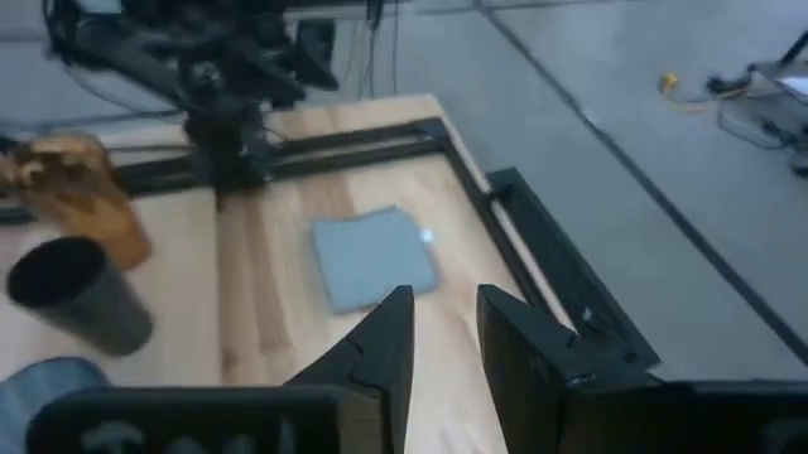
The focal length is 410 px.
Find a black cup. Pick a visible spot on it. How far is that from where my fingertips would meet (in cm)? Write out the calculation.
Where the fingertips would meet: at (445, 298), depth ~ 10.9 cm
Black cup: at (68, 285), depth ~ 37.2 cm
Ahead = object depth - fingertip depth = 37.2 - 10.9 = 26.3 cm
Right of the fingertips ~ -31.9 cm
Down from the fingertips ~ 3.4 cm
Distance = sqrt(ahead**2 + right**2 + down**2) = sqrt(26.3**2 + (-31.9)**2 + 3.4**2) = 41.5 cm
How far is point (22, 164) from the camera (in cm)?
39.2
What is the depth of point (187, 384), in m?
0.433
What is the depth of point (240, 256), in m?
0.586
